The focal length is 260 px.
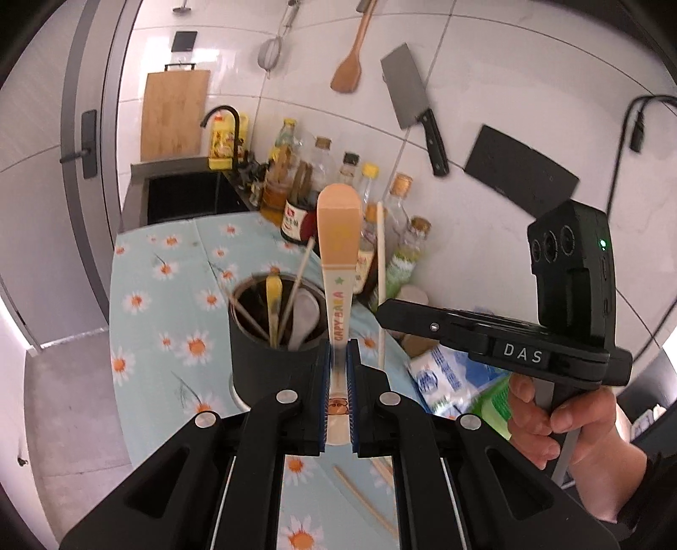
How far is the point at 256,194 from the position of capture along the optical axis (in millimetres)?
733

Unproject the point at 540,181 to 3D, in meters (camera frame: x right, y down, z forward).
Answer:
(0.276, -0.140, 0.263)

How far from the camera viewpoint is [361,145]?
0.517m

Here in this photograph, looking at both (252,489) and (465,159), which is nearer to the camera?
(252,489)

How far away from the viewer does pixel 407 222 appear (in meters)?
0.443

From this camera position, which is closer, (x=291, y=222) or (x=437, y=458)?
(x=437, y=458)

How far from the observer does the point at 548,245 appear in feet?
0.449

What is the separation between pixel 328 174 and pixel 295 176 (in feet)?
0.236

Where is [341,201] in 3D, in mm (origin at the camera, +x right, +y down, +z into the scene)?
(0, -21, 64)

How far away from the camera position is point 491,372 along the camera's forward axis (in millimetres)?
327

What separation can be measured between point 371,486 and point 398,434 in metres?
0.291

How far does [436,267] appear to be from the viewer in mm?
446

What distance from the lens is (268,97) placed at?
2.629 ft

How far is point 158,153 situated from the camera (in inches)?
28.93

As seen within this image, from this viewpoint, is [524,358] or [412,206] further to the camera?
[412,206]

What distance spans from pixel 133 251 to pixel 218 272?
0.737 feet

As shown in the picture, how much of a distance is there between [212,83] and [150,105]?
0.832 ft

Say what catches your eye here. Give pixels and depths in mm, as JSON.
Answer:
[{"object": "spoon", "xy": [339, 237], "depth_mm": 71}]
